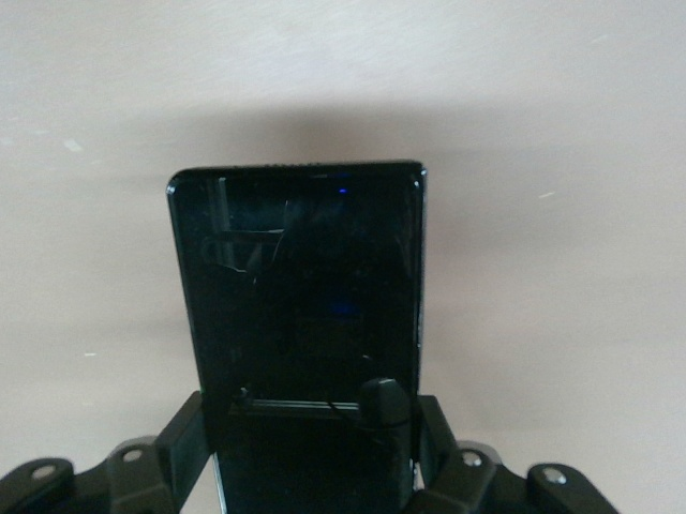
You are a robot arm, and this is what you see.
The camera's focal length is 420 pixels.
Find the distance between the phone near (301, 322) and the camera. I need it in inches. Digits only.
Answer:
4.8
Find the distance between pixel (641, 149) and the camera. I need it in inches. Digits only.
Answer:
7.1
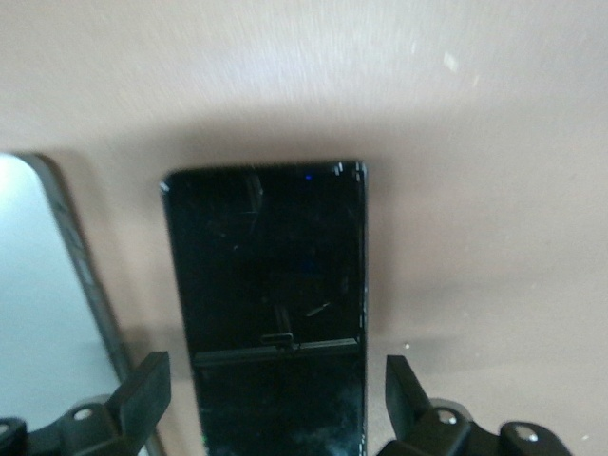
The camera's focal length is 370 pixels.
Find the distance between pixel (221, 16) and the camera. I need it in inches. Digits only.
Answer:
4.7
Find the distance between the black phone near (267, 295) and the camera. I need it in inches. Digits only.
Answer:
5.3
